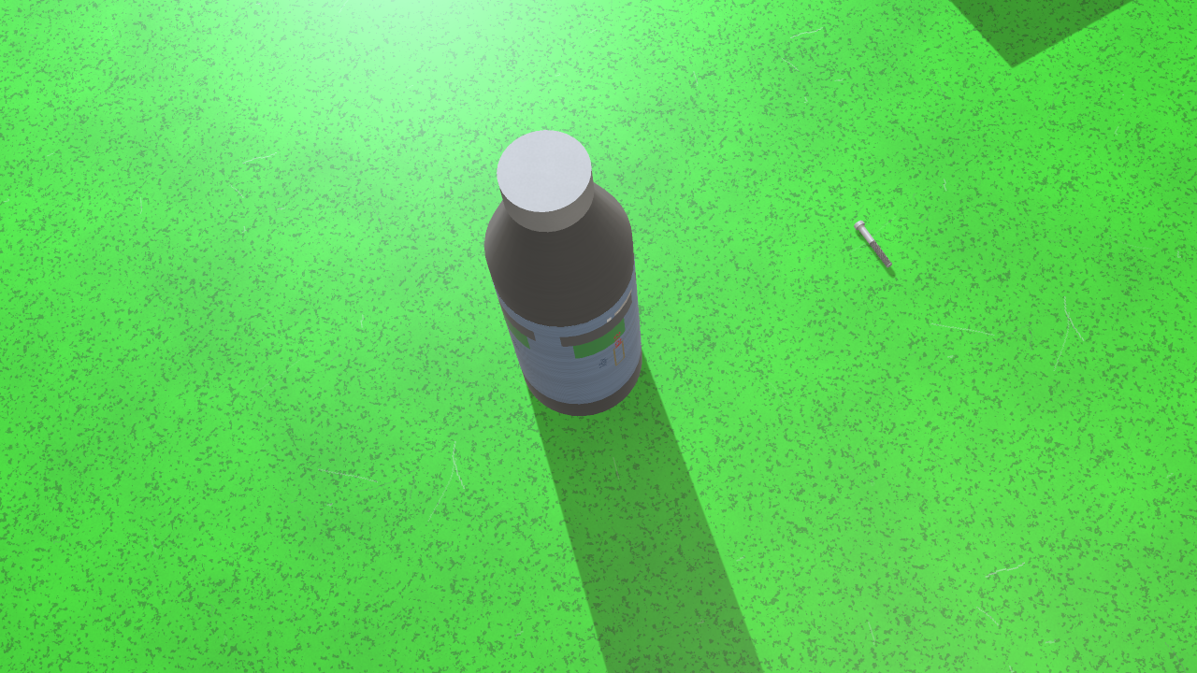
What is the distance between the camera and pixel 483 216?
55.9 centimetres

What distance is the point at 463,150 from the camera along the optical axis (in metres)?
0.574

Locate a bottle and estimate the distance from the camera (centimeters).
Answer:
[565,276], 40.8 centimeters

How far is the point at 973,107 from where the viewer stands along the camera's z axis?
1.856 feet

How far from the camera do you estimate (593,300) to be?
419mm

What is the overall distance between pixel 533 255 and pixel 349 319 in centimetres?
16.6

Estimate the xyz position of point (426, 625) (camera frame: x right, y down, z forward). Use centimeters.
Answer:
(-6.8, 11.5, 48.6)

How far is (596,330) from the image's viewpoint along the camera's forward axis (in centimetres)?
44.2

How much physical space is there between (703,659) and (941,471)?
0.123m

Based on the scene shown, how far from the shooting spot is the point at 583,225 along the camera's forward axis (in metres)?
0.399

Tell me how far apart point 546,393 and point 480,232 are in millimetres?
95

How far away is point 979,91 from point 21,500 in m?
0.463

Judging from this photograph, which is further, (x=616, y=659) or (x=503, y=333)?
(x=503, y=333)

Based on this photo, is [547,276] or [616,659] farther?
[616,659]

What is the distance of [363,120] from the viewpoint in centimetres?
58.4

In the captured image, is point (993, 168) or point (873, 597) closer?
point (873, 597)

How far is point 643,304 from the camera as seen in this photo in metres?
0.536

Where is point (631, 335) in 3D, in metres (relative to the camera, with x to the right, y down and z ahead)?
(0.013, -0.001, 0.475)
